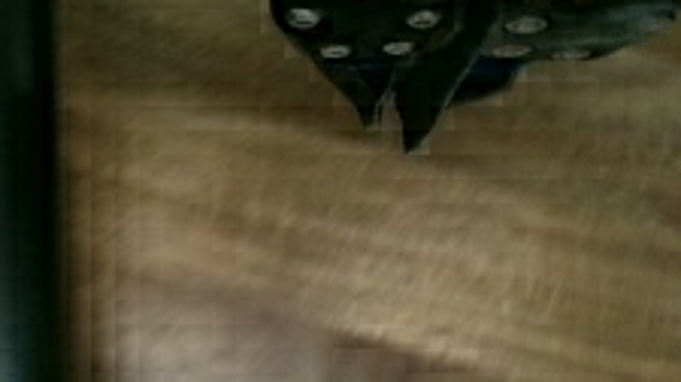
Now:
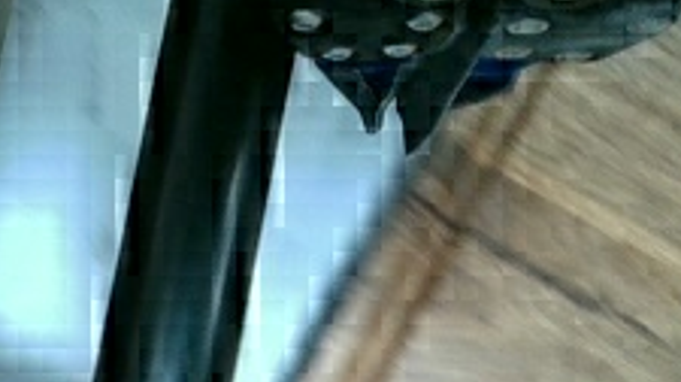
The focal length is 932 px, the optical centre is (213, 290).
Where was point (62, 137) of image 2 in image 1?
out of view
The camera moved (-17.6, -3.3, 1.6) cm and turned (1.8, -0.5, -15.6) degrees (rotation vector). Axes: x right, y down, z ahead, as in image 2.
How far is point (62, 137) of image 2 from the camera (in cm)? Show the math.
Match in image 1: out of view, so can't triangulate
Depth by eye ≈ 22.7 cm
